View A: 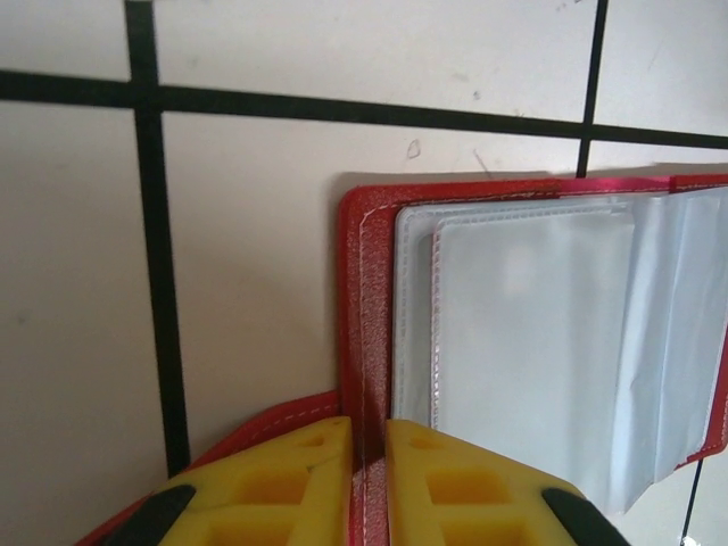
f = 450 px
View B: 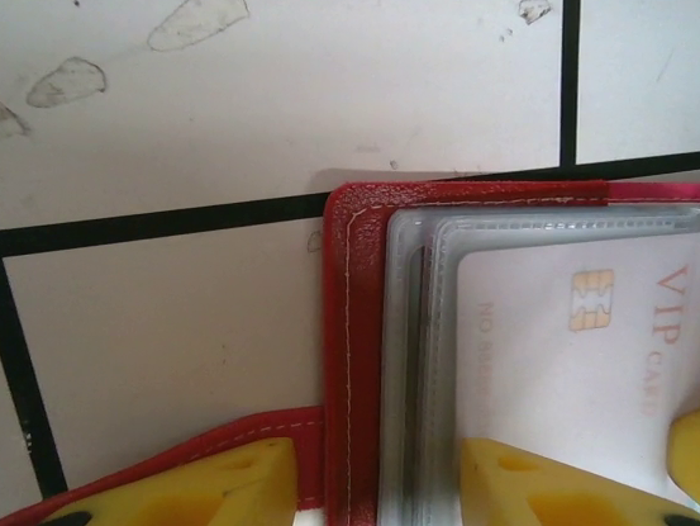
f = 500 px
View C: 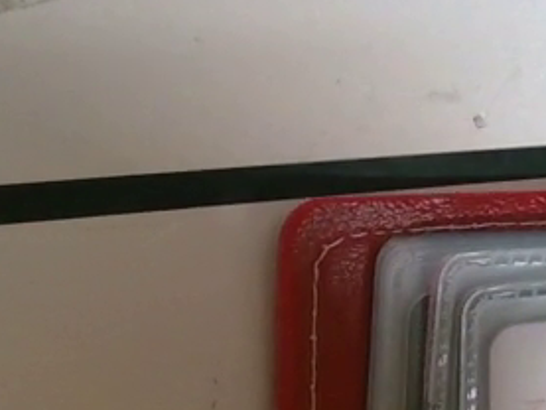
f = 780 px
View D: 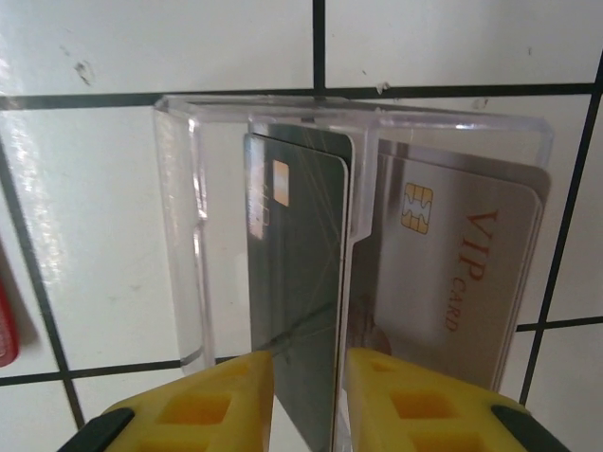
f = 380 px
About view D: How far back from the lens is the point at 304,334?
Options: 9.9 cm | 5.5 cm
9.9 cm
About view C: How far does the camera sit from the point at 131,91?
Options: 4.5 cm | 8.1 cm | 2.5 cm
8.1 cm
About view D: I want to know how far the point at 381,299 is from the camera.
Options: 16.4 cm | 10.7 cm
10.7 cm
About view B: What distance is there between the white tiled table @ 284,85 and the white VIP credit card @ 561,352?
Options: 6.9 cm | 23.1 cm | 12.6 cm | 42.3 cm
6.9 cm
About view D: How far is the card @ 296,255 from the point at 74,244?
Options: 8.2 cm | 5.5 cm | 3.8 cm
8.2 cm
